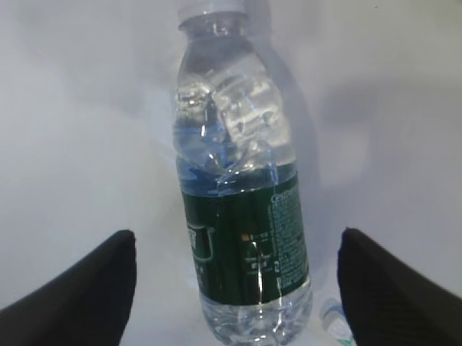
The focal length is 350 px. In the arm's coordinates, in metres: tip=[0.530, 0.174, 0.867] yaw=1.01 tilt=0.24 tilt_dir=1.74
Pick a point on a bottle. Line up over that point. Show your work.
Bottle: pixel (236, 166)
Going straight down, the gripper lands at: (221, 214)
Gap right in the image ≈ 0.007 m
Gap up in the image ≈ 0.020 m
Image right, in the arm's axes = (cos(yaw), sin(yaw)) = (cos(1.01), sin(1.01)) = (0.532, 0.847)
Image up, in the arm's axes = (-sin(yaw), cos(yaw)) = (-0.847, 0.532)
Move = gap right · image right + gap up · image up = 0.007 · (0.532, 0.847) + 0.020 · (-0.847, 0.532) = (-0.013, 0.017) m
New position = tip + move = (0.530, 0.174) + (-0.013, 0.017) = (0.517, 0.191) m
Length of the move = √((-0.013)² + 0.017²) = 0.021 m
Lined up to begin with (within 0.02 m)? 0.021 ≥ 0.02, so no
